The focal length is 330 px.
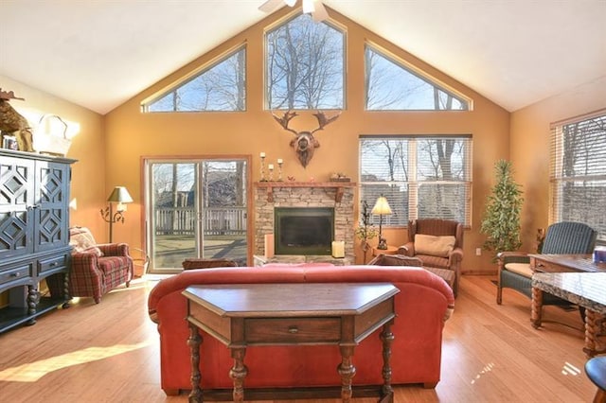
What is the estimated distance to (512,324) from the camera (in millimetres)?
3613

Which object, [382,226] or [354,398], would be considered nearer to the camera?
[354,398]

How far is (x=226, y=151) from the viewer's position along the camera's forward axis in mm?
5969

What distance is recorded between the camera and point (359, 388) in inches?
89.4

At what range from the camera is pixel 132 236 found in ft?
19.8

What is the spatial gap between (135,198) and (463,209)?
588cm

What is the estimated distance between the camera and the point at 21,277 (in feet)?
11.5

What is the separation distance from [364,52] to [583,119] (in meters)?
3.43

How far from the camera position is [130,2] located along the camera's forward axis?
3898mm

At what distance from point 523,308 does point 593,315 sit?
1.36 m

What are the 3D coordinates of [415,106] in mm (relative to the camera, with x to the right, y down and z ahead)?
(2013, -1708, 6008)

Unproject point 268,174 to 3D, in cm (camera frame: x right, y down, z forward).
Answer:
(-61, -48, 594)

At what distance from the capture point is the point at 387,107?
602 cm

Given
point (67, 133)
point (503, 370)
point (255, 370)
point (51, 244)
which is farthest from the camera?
point (67, 133)

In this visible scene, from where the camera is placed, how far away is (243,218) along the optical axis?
19.8 ft

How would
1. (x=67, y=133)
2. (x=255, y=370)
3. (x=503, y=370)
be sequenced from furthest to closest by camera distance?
(x=67, y=133) > (x=503, y=370) > (x=255, y=370)

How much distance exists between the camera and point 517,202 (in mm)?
5156

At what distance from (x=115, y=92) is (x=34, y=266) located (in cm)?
316

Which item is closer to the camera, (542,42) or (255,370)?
(255,370)

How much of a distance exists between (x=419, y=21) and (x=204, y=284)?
4736 mm

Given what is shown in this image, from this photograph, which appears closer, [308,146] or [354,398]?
[354,398]

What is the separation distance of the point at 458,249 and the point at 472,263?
1.36 m

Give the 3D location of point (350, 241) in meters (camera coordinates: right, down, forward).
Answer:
(0.83, 0.70, 5.84)
